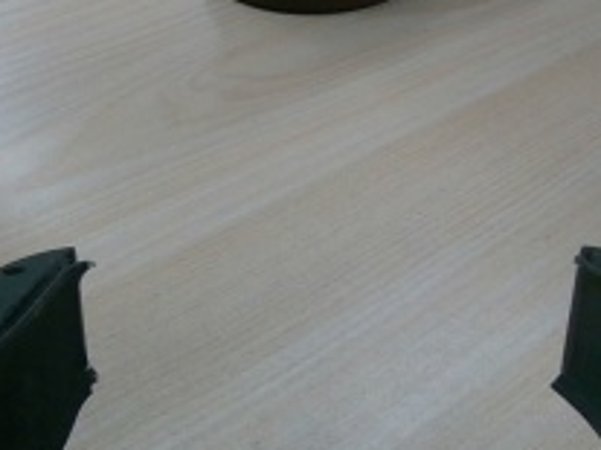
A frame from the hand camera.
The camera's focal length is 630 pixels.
Prompt: From where this photo was taken, how far away is pixel column 480, row 126?
Response: 22 cm.

Prompt: Depth reading at pixel column 451, row 227?
Response: 19 cm.

Prompt: In this picture, how far from the camera is pixel column 283, row 413?
Response: 15 cm.

Prompt: For this image, determine the depth of pixel column 105, row 233.
Response: 18 cm.

Prompt: What's the camera depth reading for pixel column 532, row 297?
Response: 17 cm.

